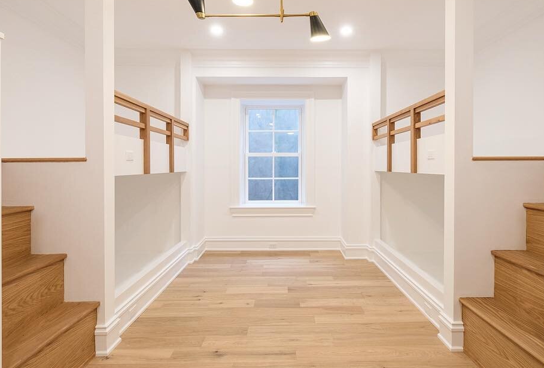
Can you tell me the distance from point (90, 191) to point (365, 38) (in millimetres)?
3141

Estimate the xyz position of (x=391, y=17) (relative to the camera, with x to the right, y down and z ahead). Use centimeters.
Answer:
(111, -155, 323)

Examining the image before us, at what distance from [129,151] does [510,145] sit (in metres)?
3.45

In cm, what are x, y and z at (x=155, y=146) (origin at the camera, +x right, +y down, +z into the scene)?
(-100, -33, 309)

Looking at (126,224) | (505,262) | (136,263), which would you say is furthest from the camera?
(126,224)

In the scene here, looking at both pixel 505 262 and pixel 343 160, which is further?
pixel 343 160

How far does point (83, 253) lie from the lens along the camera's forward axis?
7.06 ft

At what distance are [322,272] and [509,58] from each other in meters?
2.80

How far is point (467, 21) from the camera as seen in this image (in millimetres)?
2087

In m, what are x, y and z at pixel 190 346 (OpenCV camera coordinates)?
(-0.50, 0.97, 2.26)

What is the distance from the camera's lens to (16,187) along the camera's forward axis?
212 centimetres

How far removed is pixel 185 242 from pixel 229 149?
1.35 metres

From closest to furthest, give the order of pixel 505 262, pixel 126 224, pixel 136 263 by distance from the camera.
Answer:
pixel 505 262, pixel 136 263, pixel 126 224

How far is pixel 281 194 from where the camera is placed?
16.6 ft

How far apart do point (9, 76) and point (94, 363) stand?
2.31 metres

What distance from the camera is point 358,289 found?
3.26 metres

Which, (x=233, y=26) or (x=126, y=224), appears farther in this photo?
(x=126, y=224)

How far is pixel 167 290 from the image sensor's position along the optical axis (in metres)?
3.30

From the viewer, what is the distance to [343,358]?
6.86 ft

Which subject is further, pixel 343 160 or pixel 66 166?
pixel 343 160

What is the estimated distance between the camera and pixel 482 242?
7.12 feet

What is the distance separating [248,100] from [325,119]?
109 cm

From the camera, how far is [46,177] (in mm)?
2114
